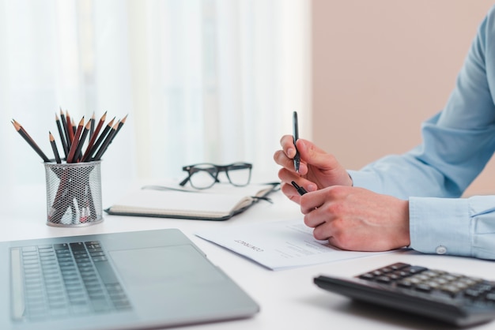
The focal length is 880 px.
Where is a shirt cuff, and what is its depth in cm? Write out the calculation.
Location: (440, 226)
Edge pixels: (409, 209), (471, 244)
Apparent span = sqrt((471 - 409)**2 + (244 - 209)**2) = 71 px
Real span ~ 9.0 cm
Distance from the camera = focal length * real span / apparent span = 880 * 9.0 / 71 = 111.5 cm
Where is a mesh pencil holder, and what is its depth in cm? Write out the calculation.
Location: (73, 193)
Edge pixels: (73, 163), (73, 226)
Apparent span = 226 - 163 = 63 px
Real span ~ 9.2 cm
Distance from the camera = focal length * real span / apparent span = 880 * 9.2 / 63 = 128.5 cm
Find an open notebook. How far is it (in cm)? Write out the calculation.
Location: (190, 201)
Edge pixels: (105, 211), (277, 187)
Apparent span = sqrt((277 - 105)**2 + (211 - 187)**2) = 174 px
Real span ~ 28.0 cm
Distance from the camera = focal length * real span / apparent span = 880 * 28.0 / 174 = 141.6 cm
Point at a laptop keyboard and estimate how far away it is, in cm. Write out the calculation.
Location: (63, 282)
Edge pixels: (13, 279), (120, 285)
Apparent span = sqrt((120 - 13)**2 + (285 - 279)**2) = 107 px
Real span ~ 11.8 cm
Distance from the camera = focal length * real span / apparent span = 880 * 11.8 / 107 = 97.0 cm
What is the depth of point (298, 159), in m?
1.334
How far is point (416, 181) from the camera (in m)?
1.597
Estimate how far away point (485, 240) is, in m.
1.086
